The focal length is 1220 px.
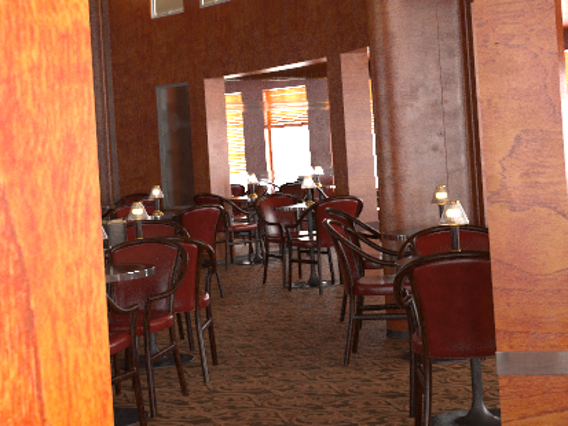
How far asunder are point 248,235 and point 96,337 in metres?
12.5

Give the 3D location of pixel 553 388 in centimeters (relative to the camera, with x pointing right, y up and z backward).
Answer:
(89, -58, -405)

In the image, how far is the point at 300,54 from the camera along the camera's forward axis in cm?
1166

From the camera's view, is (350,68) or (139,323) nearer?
(139,323)

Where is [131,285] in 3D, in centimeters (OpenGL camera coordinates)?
(-80, -38, -649)

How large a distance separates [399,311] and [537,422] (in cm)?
367

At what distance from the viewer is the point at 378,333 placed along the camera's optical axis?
802 centimetres

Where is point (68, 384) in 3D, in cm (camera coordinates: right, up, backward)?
(-26, -20, -148)

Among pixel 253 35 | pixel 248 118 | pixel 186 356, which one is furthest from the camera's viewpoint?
pixel 248 118

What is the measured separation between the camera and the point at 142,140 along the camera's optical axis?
571 inches

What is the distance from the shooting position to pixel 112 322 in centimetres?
606

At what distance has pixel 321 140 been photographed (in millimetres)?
14631

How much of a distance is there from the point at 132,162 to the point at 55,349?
13310 mm

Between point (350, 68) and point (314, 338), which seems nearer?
point (314, 338)

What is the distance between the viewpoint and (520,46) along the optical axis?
3995 millimetres

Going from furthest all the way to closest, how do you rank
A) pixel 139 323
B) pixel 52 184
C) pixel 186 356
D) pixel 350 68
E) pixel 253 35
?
pixel 253 35 → pixel 350 68 → pixel 186 356 → pixel 139 323 → pixel 52 184

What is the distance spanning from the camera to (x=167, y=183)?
562 inches

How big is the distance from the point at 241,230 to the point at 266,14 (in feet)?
7.63

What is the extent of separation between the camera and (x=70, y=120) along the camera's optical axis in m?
1.49

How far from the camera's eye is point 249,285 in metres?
11.3

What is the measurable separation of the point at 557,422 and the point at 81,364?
2.84 m

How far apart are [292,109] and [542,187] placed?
10433 mm

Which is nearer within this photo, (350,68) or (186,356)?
(186,356)
